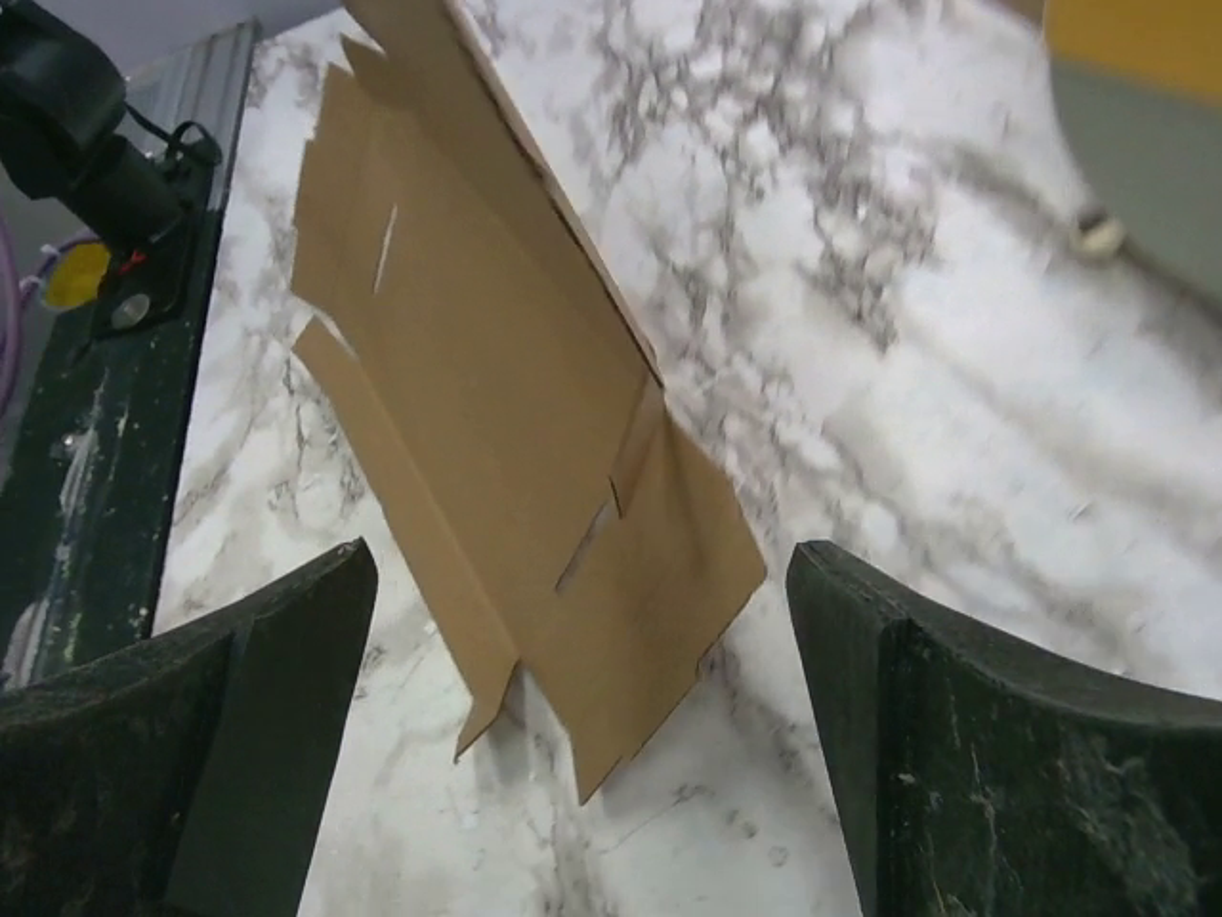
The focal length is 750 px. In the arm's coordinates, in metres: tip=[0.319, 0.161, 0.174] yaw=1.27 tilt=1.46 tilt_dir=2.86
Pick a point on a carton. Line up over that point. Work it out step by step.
Carton: pixel (575, 545)
Going straight down, the gripper lands at: (689, 734)
Offset right in the image ≈ -0.030 m
Offset up in the image ≈ 0.057 m
Image right, in the arm's axes = (cos(yaw), sin(yaw)) = (cos(1.27), sin(1.27)) = (0.296, 0.955)
Image up, in the arm's axes = (-sin(yaw), cos(yaw)) = (-0.955, 0.296)
Move = offset right × image right + offset up × image up = -0.030 × (0.296, 0.955) + 0.057 × (-0.955, 0.296) = (-0.063, -0.012) m
New position = tip + move = (0.319, 0.161) + (-0.063, -0.012) = (0.256, 0.149) m
Length of the move = √((-0.063)² + (-0.012)²) = 0.064 m
Already lined up (within 0.02 m)? 0.064 ≥ 0.02, so no
